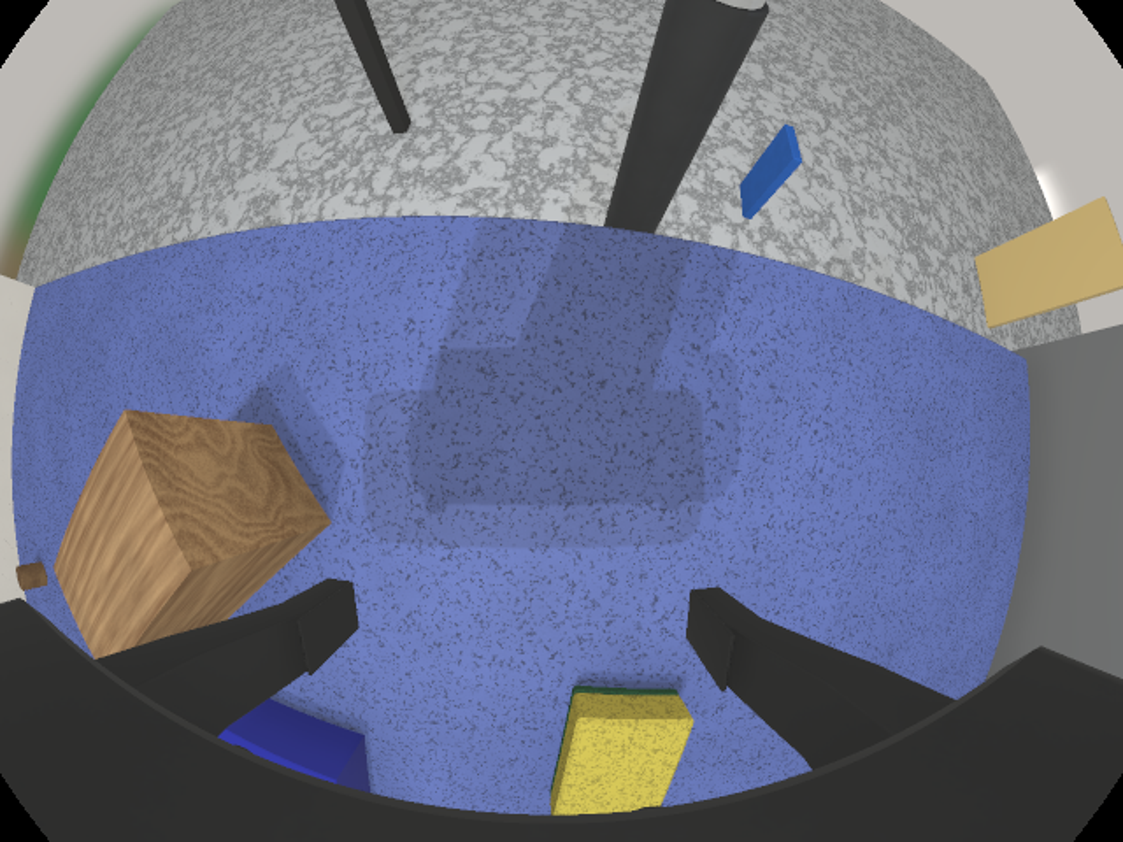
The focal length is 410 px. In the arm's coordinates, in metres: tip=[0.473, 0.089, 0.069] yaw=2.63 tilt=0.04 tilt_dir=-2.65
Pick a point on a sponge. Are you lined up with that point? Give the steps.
Sponge: pixel (618, 749)
Going straight down, the gripper lands at: (527, 550)
Error right in the picture ≈ 0.041 m
Error up in the picture ≈ -0.093 m
Picture right, in the arm's axes = (cos(yaw), sin(yaw)) = (cos(2.63), sin(2.63)) = (-0.872, 0.490)
Picture up, in the arm's axes = (-sin(yaw), cos(yaw)) = (-0.490, -0.872)
Move = error right × picture right + error up × picture up = 0.041 × (-0.872, 0.490) + (-0.093) × (-0.490, -0.872) = (0.010, 0.101) m
New position = tip + move = (0.473, 0.089) + (0.010, 0.101) = (0.483, 0.190) m
Distance to move = √(0.010² + 0.101²) = 0.101 m
Lined up (within 0.02 m)? 0.101 ≥ 0.02, so no
